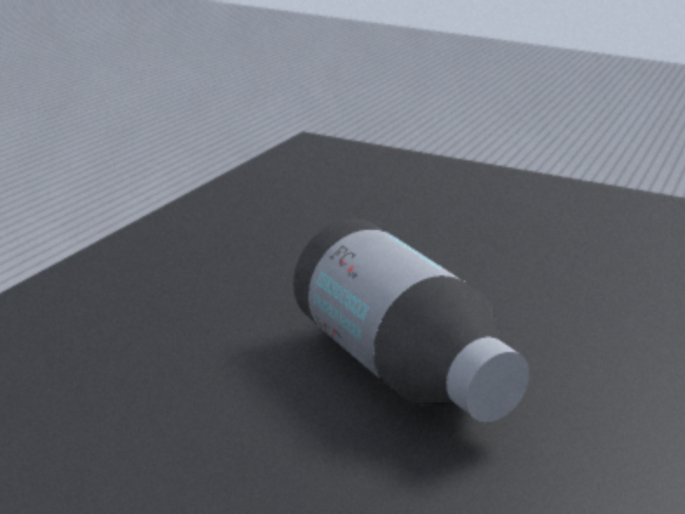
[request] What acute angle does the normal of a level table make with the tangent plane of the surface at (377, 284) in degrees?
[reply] approximately 50°
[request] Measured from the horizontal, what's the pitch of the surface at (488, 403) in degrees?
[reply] approximately 90°
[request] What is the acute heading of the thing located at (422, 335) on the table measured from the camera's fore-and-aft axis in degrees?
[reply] approximately 31°
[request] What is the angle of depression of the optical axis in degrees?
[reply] approximately 23°
